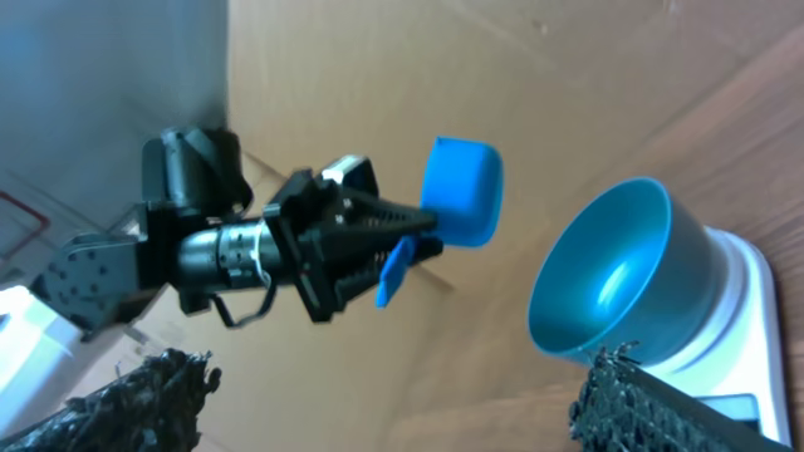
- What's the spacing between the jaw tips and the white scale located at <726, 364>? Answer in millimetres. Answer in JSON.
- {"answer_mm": 281}
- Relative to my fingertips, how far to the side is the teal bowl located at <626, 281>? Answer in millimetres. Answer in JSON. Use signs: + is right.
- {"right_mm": 211}
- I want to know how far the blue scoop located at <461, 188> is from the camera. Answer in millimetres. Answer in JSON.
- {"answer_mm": 304}
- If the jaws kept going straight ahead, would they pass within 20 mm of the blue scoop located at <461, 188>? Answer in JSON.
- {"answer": false}
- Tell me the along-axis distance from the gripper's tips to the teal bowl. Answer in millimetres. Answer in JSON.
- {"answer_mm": 252}
